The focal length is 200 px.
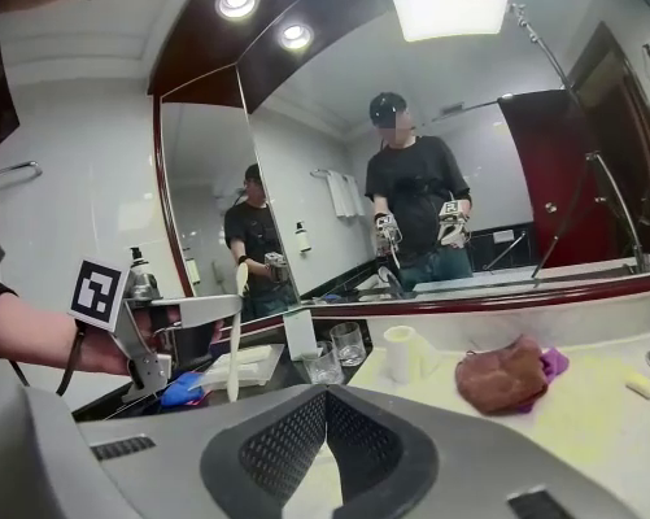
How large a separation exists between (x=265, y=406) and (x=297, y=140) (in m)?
1.535

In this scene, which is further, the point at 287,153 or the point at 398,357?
the point at 287,153

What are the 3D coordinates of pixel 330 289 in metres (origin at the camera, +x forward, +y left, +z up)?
(1.256, -0.034, -0.198)

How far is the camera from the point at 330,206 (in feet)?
4.719

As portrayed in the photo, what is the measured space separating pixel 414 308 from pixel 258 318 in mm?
496

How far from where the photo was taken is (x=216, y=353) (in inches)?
23.86

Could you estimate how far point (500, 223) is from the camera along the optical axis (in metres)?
1.665

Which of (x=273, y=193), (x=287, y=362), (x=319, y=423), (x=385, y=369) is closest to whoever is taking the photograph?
(x=319, y=423)

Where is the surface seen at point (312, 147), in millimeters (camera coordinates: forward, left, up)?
(1423, 100, 867)

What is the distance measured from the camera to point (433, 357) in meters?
0.339

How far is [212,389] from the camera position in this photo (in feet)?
1.472

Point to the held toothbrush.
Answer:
[232, 362]

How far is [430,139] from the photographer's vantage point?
34.72 inches

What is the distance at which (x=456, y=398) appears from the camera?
0.244 meters

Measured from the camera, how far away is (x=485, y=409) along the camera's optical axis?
18.8 cm

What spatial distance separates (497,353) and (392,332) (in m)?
0.216

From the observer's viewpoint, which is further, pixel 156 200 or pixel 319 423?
pixel 156 200

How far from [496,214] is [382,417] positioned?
97.18 inches
